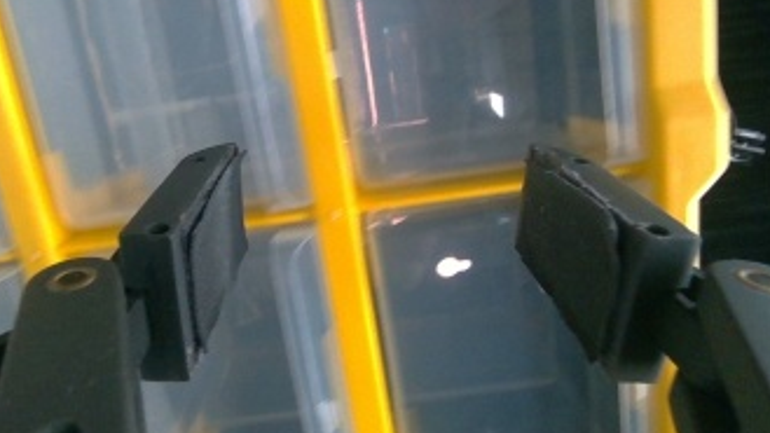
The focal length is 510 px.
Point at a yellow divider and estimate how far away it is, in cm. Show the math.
Position in the image: (314, 64)
Edges: (307, 172), (351, 164)
Span in the image = √((351 − 307)² + (172 − 164)²) = 45 px
Physical span ≈ 1.3 cm
Distance = focal length × physical span ÷ span in the image = 510 × 1.3 ÷ 45 = 14.7 cm
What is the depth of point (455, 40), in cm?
14.9
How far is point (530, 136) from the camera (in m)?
0.152
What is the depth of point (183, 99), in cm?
15.2
